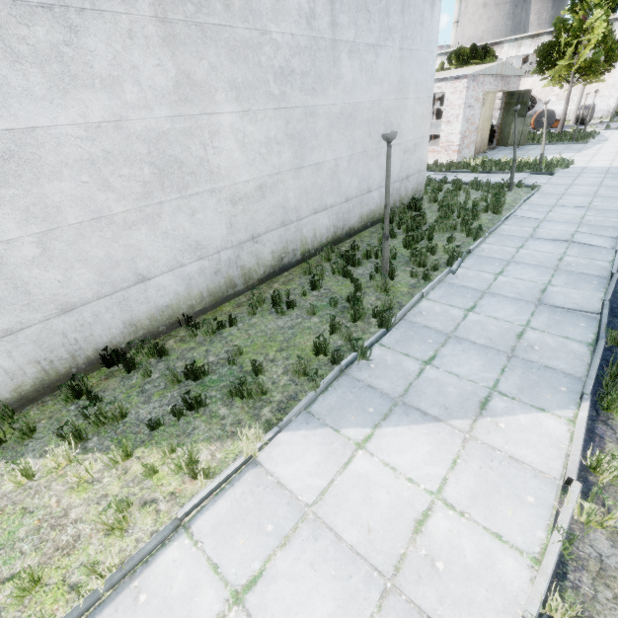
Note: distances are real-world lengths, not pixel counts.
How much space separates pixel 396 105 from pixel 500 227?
5.41m

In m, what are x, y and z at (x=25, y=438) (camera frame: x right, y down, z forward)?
(-4.21, 1.92, 4.70)

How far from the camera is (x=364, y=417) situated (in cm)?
452

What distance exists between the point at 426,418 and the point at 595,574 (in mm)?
2018

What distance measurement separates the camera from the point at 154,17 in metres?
5.09

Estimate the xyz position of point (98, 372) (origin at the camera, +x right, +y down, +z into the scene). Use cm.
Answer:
(-395, 119, 594)

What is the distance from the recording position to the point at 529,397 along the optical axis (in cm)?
454

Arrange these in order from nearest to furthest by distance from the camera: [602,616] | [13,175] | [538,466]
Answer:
1. [602,616]
2. [538,466]
3. [13,175]

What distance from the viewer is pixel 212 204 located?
22.2 ft

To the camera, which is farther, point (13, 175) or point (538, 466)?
point (13, 175)

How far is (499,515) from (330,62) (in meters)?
9.79

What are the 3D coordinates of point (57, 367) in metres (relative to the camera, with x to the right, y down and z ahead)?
(-4.36, 1.02, 5.51)

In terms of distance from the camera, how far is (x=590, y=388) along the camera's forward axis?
4.40 m

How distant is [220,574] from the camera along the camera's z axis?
310 cm

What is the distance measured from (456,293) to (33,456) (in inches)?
319

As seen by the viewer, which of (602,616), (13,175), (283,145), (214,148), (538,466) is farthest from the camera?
(283,145)

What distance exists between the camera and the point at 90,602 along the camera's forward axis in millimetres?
2898

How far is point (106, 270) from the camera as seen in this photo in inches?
222

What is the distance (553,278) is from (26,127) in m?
10.2

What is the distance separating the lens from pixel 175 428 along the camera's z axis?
465cm

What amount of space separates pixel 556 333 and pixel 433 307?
7.01ft

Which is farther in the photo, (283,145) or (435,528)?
(283,145)

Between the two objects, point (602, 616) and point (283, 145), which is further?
point (283, 145)
